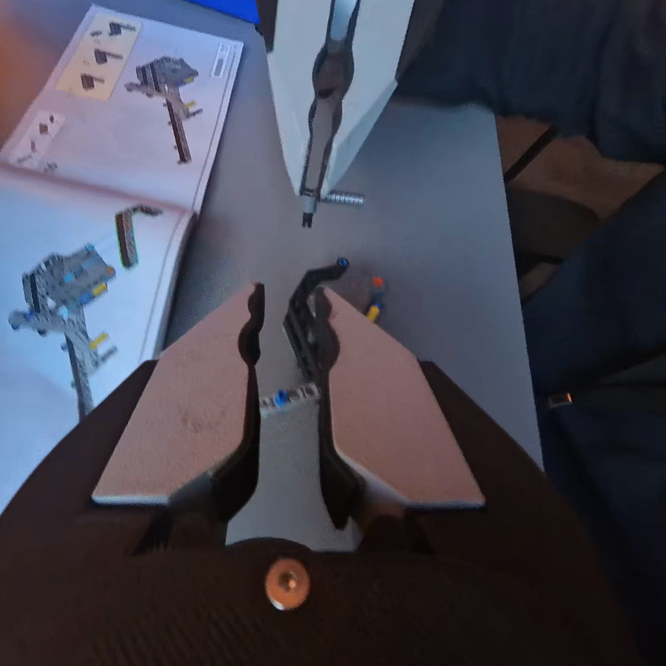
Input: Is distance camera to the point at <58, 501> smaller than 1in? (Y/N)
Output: N
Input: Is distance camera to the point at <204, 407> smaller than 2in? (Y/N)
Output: N
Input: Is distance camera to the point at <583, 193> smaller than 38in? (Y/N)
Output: N
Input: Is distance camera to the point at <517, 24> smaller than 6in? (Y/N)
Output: N
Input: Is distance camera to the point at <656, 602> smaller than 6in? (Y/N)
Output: N
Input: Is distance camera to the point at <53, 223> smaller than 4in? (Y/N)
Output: N
